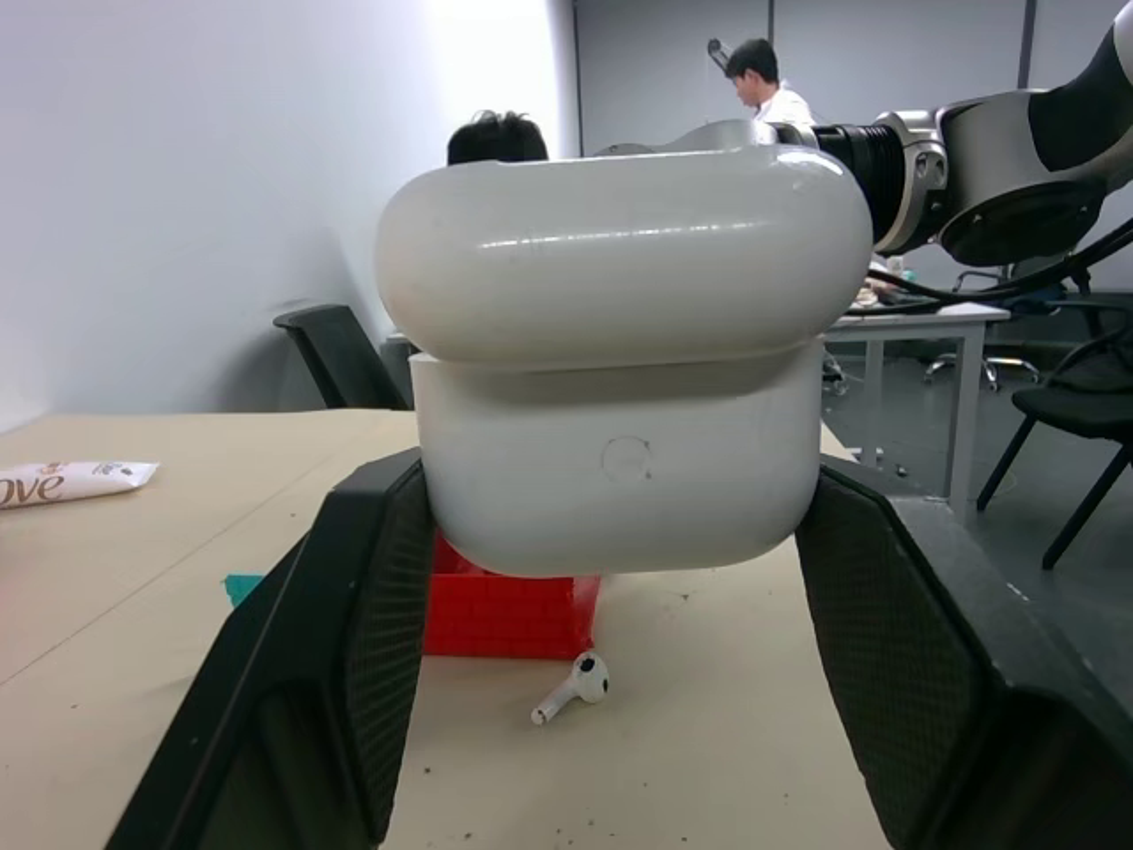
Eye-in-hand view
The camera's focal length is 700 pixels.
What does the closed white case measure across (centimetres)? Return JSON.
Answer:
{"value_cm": 5.0}
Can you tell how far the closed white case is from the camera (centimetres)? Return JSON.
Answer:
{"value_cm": 7.4}
